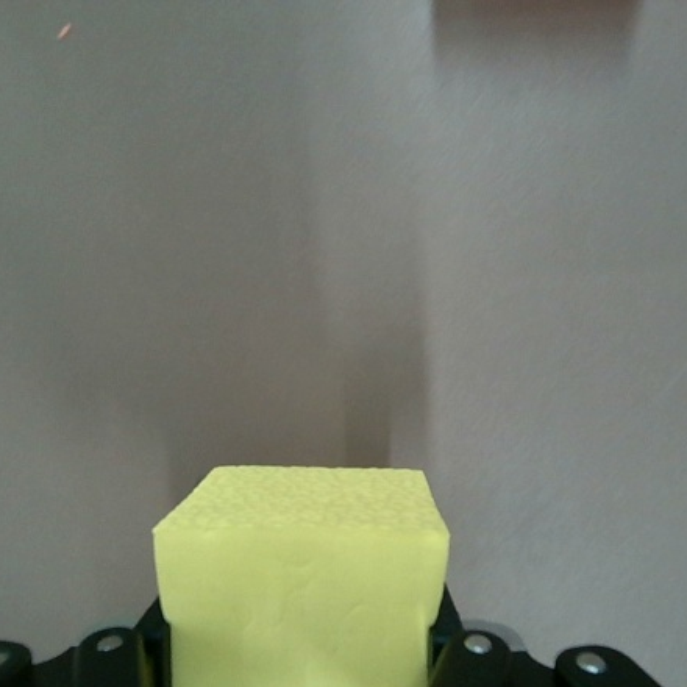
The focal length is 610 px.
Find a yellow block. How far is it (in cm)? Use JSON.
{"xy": [300, 576], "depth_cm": 11.9}
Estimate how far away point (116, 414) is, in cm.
20.9
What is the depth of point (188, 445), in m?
0.21
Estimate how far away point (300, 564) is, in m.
0.12
